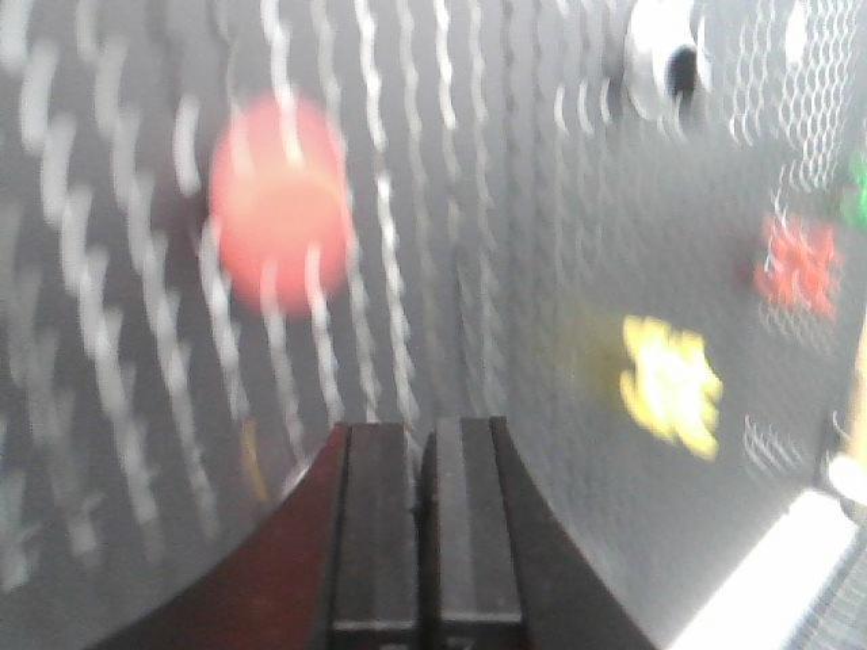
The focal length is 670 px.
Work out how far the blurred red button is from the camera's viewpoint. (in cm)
17.7
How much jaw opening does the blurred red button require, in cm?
3.7
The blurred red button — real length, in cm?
6.4
